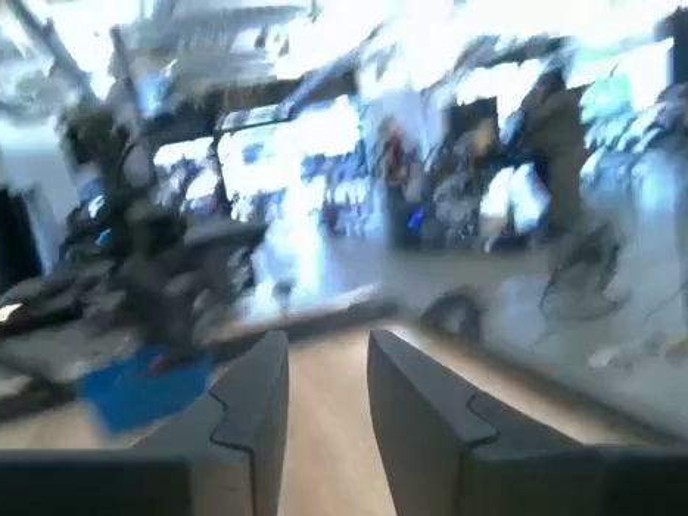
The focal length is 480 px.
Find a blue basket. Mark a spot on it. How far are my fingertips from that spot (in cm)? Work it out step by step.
Where the fingertips would meet: at (331, 350), depth ≈ 10.9 cm
Blue basket: at (133, 395), depth ≈ 53.7 cm
Forward = object depth − fingertip depth = 53.7 − 10.9 = 42.8 cm
Right of the fingertips ≈ -18.1 cm
Down from the fingertips ≈ 12.4 cm
Distance = √(forward² + right² + down²) = √(42.8² + (-18.1)² + 12.4²) = 48.1 cm
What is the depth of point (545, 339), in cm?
258.9
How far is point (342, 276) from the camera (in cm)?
455.7
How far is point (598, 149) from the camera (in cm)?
342.4
